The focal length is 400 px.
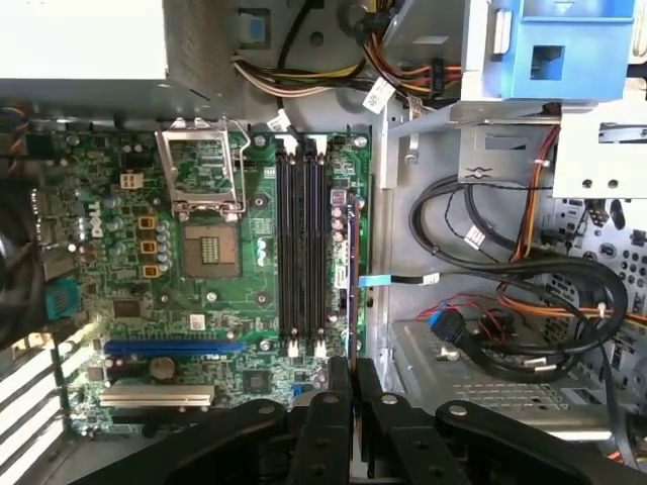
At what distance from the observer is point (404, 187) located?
0.308 m

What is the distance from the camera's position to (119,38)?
0.455 feet

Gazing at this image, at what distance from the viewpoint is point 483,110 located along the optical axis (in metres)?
0.161

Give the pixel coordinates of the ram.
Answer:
(351, 273)

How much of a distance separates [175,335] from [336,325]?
0.418 feet

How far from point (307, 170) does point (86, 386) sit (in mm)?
252

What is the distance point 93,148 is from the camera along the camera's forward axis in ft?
0.931

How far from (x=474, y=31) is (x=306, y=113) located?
17.0 cm

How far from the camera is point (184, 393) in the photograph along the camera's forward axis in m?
0.313

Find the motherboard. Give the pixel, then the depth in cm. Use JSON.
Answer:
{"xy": [121, 253], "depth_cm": 29.8}

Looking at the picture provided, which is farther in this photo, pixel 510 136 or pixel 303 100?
pixel 303 100

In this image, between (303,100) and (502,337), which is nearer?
(502,337)

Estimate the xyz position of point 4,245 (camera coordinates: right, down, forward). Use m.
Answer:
(-0.180, -0.001, 0.222)

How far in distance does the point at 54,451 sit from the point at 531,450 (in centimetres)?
36.5

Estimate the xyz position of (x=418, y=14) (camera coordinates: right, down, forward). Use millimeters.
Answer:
(43, -107, 182)

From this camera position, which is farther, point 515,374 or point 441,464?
point 515,374

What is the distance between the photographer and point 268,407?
0.109 meters

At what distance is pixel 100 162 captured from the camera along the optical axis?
0.286 meters

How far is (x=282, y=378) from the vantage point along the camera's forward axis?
1.068 feet
